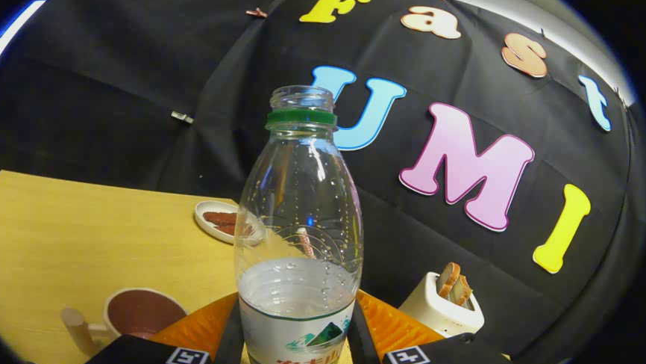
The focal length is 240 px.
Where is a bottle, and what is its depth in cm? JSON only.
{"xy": [297, 244], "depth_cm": 9.5}
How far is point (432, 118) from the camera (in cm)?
58.0
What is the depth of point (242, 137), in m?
0.925
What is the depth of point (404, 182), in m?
0.604
